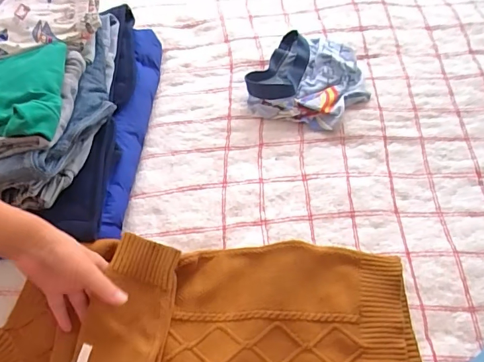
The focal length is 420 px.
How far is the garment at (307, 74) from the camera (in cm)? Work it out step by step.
Edge pixels: (244, 80), (364, 80)
Physical size ≈ 19.5 cm
Size in the image = 364 - 244 = 120 px
Distance = focal length * physical size / size in the image = 420 * 19.5 / 120 = 68.2 cm
